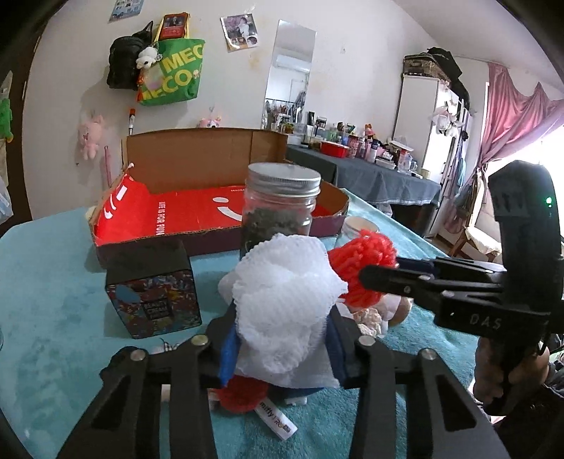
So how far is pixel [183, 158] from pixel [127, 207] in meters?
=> 0.173
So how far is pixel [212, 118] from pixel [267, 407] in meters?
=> 1.365
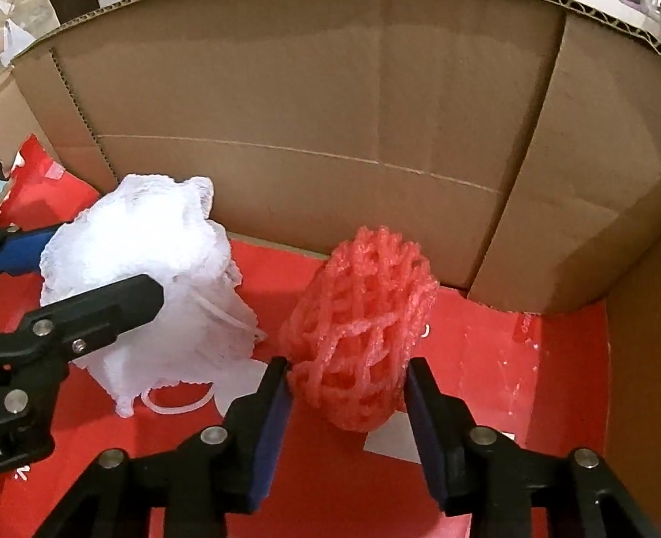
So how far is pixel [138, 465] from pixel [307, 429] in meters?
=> 0.085
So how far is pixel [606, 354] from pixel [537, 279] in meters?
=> 0.048
